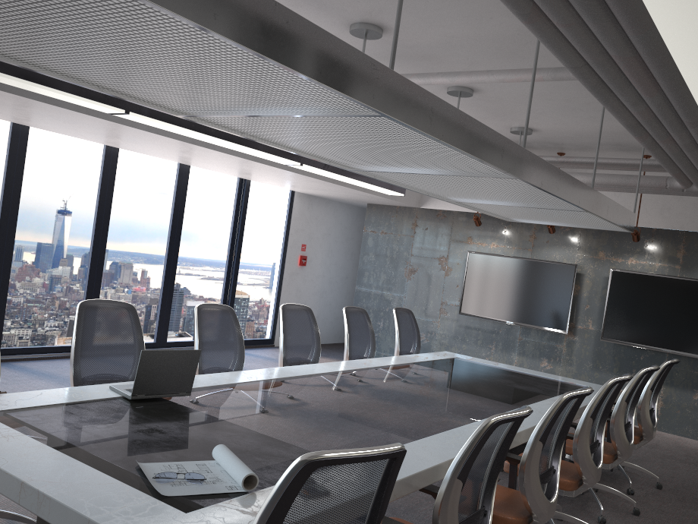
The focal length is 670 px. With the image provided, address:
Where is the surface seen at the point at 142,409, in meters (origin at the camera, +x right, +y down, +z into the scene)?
(-1.06, 0.76, 3.45)

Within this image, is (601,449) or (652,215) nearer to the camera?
(601,449)

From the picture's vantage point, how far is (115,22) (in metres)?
2.16

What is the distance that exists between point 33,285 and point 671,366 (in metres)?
6.65

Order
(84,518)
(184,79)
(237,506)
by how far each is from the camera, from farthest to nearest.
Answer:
1. (184,79)
2. (237,506)
3. (84,518)

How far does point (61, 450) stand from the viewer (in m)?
2.69

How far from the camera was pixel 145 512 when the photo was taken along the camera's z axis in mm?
2216

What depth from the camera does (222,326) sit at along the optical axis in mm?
5050

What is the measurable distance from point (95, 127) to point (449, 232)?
18.3 feet

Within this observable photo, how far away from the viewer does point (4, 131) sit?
23.4 ft

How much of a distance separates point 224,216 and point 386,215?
2.66m

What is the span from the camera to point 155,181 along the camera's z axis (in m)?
8.78

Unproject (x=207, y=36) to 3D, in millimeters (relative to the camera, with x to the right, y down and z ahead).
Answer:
(-456, -726, 2173)

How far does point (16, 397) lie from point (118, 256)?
5316 millimetres

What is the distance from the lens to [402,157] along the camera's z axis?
13.6 ft

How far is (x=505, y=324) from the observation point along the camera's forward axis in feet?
31.7

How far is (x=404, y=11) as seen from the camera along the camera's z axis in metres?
4.53

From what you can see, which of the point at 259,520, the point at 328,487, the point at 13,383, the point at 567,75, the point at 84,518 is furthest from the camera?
the point at 13,383

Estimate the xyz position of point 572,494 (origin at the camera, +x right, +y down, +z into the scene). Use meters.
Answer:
(1.44, 1.50, 4.33)

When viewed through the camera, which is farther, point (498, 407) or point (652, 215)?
point (652, 215)

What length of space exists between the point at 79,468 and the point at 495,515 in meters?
2.06

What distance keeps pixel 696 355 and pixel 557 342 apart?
68.6 inches

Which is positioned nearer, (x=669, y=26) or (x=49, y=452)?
(x=669, y=26)
